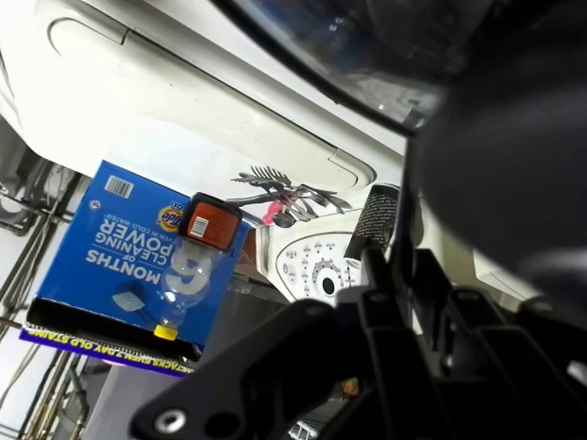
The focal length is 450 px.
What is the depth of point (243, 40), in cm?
32.2
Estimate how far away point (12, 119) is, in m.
0.788
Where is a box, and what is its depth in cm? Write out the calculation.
Location: (98, 304)
Edge pixels: (103, 358), (175, 192)
Apparent size = √((175 − 103)² + (358 − 192)²) = 181 px
Actual size ≈ 30.8 cm
Depth = focal length × actual size / apparent size = 450 × 30.8 / 181 = 76.6 cm
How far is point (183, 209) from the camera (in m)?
0.836
